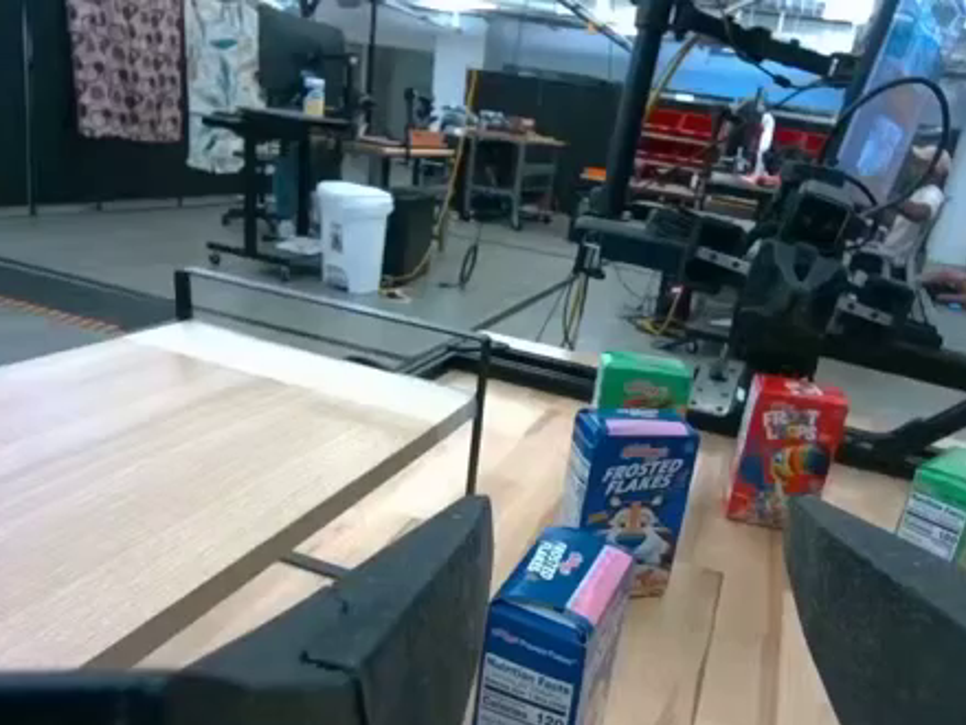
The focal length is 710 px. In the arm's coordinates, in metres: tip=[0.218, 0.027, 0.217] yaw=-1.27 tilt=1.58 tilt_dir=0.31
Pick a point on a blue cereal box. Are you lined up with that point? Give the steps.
Blue cereal box: pixel (558, 603)
Spot straight below the gripper: below the picture
Error right in the picture ≈ 0.001 m
Error up in the picture ≈ 0.127 m
Picture right, in the arm's axes = (cos(yaw), sin(yaw)) = (cos(-1.27), sin(-1.27)) = (0.296, -0.955)
Picture up, in the arm's axes = (-sin(yaw), cos(yaw)) = (0.955, 0.296)
Move = error right × picture right + error up × picture up = 0.001 × (0.296, -0.955) + 0.127 × (0.955, 0.296) = (0.122, 0.037) m
Target = tip + move = (0.218, 0.027) + (0.122, 0.037) = (0.340, 0.064) m
Distance to move = √(0.122² + 0.037²) = 0.127 m
Lined up (within 0.02 m)? 0.127 ≥ 0.02, so no
